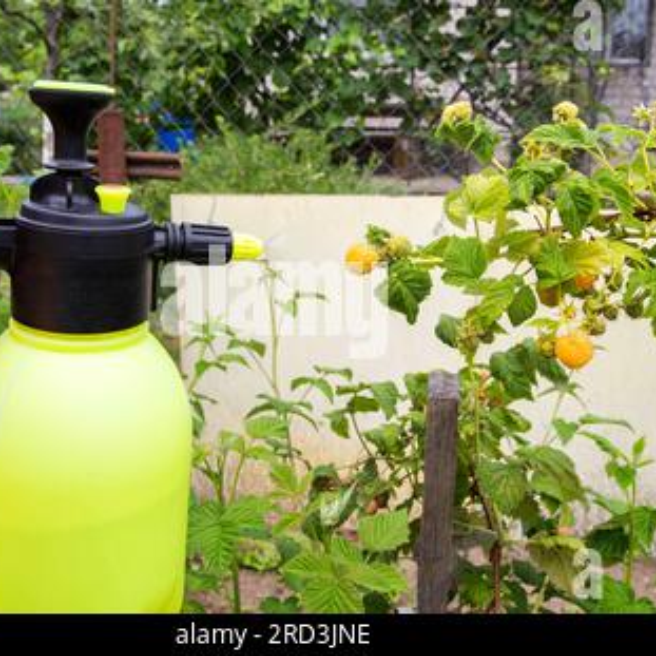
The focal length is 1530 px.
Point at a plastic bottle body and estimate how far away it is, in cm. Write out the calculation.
Position in the image: (70, 475)
Opposite edges: (58, 610), (85, 336)
Size in the image = sqrt((85 - 58)**2 + (610 - 336)**2) = 275 px
Physical size ~ 15.5 cm
Depth = focal length * physical size / size in the image = 1530 * 15.5 / 275 = 86.2 cm
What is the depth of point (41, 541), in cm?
85.5
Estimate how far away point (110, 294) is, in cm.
86.3
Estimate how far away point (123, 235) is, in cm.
86.1
